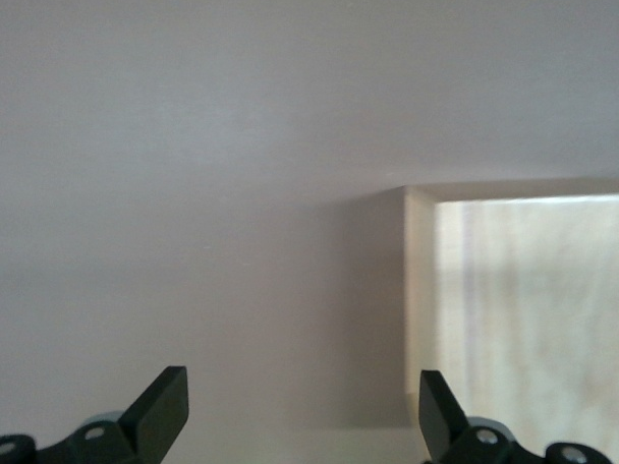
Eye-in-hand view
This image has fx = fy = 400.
how far is the block at 527,274 in front of gripper along the direction its pointing
Report lengths in cm. Answer: 22.8
hmm, the block at 527,274... left of my hand or right? Answer: right
